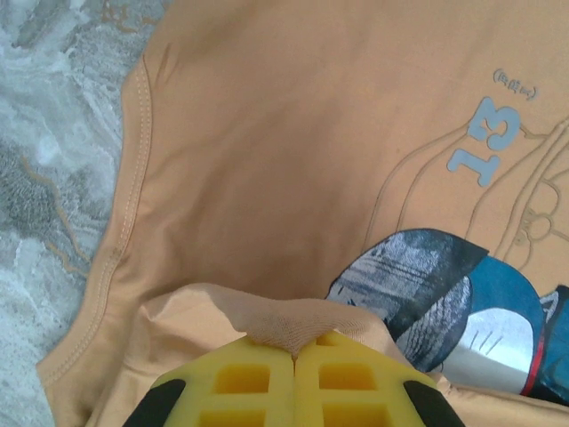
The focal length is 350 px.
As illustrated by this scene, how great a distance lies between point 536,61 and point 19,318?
31.9cm

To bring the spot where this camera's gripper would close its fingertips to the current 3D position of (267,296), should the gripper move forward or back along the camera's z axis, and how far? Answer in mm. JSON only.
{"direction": "forward", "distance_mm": 109}

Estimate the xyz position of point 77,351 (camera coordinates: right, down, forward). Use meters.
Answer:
(-0.121, 0.079, 0.197)

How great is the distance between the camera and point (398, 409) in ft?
0.179

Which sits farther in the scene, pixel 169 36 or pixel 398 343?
pixel 398 343

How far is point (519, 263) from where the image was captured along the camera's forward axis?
210mm

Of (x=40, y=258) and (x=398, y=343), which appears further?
(x=398, y=343)

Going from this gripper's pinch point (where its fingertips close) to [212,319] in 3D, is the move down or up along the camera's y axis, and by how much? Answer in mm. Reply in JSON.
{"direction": "down", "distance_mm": 21}

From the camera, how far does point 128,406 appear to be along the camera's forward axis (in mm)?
196

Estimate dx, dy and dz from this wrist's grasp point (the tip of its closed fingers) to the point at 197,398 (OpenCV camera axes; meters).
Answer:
(-0.017, -0.004, -0.035)

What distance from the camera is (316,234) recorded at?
0.646 feet

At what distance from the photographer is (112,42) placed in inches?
6.69

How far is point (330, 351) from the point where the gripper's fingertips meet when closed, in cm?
2.1

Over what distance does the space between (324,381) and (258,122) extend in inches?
5.56

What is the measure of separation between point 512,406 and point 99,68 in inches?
12.28

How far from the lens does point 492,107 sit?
7.49 inches

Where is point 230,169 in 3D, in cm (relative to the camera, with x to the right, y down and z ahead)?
(-3.1, -2.4, 18.6)

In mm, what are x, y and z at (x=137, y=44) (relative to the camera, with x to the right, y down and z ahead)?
(-75, -84, 171)

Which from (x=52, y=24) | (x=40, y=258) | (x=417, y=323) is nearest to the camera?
(x=52, y=24)

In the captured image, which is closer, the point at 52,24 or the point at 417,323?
the point at 52,24

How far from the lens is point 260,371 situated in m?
0.070

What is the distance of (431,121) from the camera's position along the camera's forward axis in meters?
0.189

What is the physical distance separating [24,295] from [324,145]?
18.5cm

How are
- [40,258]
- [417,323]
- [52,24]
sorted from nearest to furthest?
[52,24], [40,258], [417,323]

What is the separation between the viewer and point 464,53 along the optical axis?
0.603ft

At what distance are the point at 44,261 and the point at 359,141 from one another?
183 mm

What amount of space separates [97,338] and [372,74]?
8.29 inches
